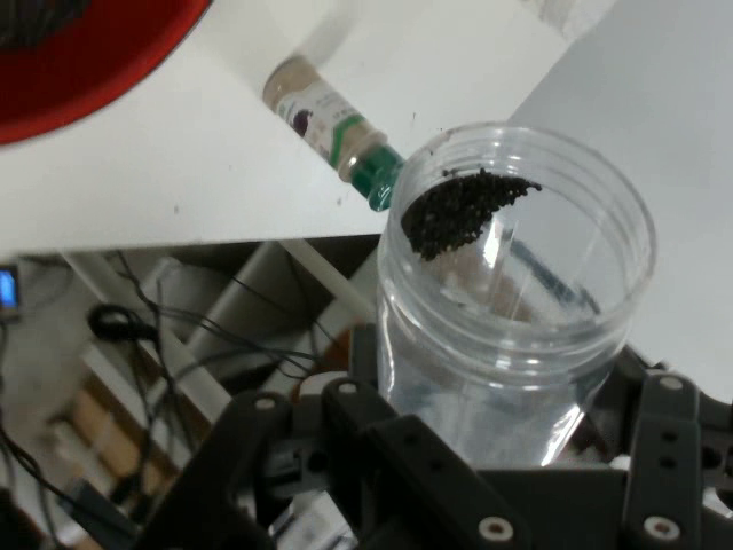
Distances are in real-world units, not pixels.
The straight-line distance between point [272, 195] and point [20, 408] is 127 cm.
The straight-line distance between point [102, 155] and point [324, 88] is 14 cm.
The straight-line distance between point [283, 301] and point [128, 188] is 115 cm.
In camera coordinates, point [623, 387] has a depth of 16 cm.
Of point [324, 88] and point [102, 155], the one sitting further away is point [324, 88].
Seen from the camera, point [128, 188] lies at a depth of 40 cm.
